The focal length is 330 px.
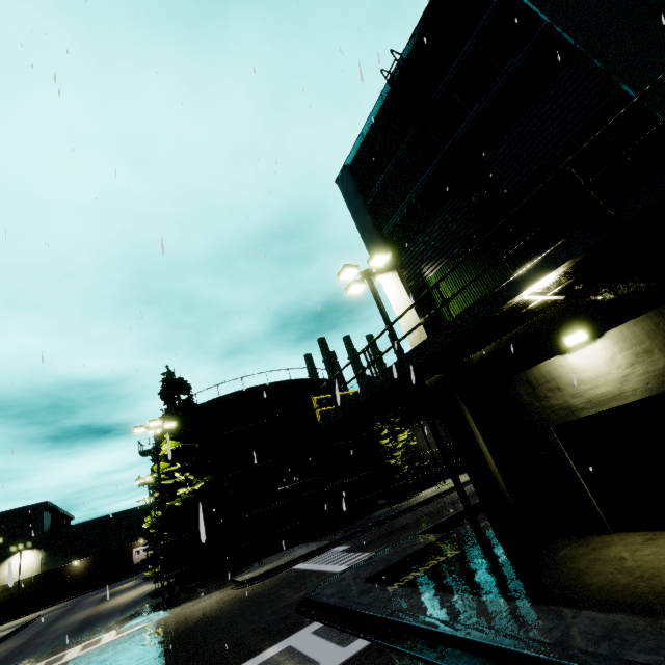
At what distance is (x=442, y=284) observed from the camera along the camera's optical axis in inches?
427

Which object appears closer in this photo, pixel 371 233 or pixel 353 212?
pixel 371 233

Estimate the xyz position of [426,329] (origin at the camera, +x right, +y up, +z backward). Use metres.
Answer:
(3.19, 0.09, -11.29)

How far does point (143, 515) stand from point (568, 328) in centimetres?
7762

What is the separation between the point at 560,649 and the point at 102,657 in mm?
17107

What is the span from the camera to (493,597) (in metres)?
6.36

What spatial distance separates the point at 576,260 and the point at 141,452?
35.8 meters

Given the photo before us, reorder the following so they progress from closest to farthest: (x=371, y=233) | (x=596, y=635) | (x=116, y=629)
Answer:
(x=596, y=635), (x=371, y=233), (x=116, y=629)

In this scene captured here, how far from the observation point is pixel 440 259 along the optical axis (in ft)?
35.6

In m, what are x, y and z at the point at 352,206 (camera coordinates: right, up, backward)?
(0.88, 5.46, -14.38)

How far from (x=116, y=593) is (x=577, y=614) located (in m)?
49.4

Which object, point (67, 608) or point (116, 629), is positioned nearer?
point (116, 629)

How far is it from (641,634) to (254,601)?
44.8ft

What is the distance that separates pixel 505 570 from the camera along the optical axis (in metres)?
7.36

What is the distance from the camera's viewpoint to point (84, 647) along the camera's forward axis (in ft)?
51.7

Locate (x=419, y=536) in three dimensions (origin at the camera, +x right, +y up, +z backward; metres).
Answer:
(3.47, -8.16, -13.28)

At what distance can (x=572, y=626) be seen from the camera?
477 centimetres

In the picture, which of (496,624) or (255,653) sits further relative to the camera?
(255,653)

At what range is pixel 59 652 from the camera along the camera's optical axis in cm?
1678

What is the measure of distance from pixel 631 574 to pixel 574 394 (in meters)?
3.49

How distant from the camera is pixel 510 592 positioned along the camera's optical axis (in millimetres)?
6324

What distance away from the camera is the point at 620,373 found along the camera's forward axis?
23.1ft

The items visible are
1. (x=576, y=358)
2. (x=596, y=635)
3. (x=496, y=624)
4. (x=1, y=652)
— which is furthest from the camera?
(x=1, y=652)
